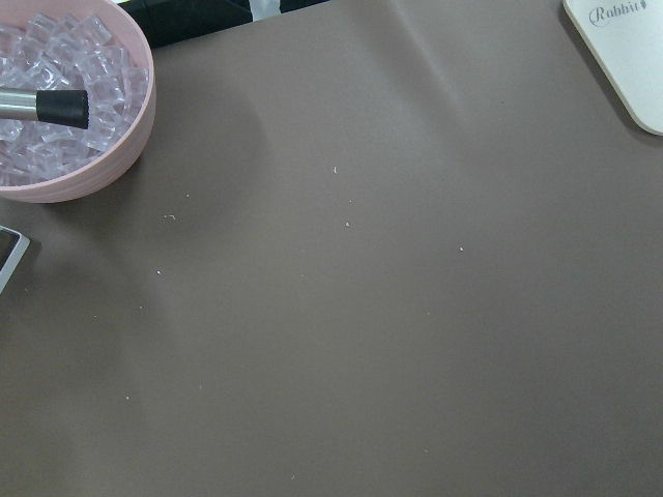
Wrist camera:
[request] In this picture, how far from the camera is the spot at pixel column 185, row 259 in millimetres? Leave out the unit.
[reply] 447
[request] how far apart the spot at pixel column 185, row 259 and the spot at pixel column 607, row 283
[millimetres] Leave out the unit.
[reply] 408
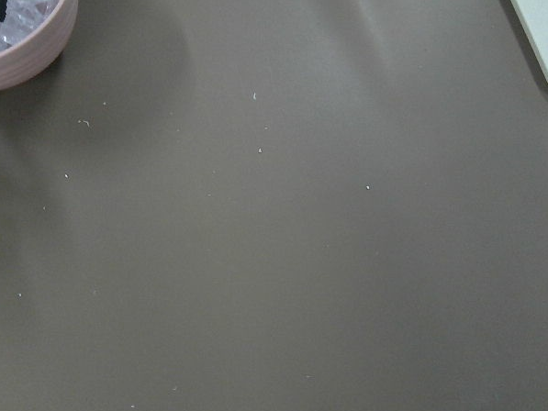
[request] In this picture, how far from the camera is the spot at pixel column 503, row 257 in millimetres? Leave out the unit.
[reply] 431
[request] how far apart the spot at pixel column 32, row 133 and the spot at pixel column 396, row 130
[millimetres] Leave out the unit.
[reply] 358
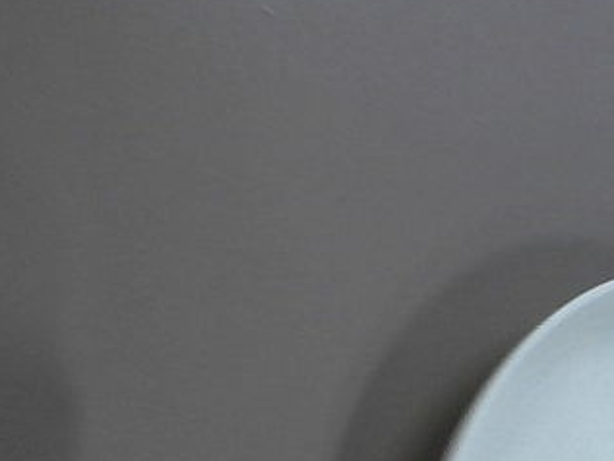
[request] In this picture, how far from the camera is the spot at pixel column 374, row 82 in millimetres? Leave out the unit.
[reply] 286
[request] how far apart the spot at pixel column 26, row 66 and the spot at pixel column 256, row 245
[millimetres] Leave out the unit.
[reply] 78
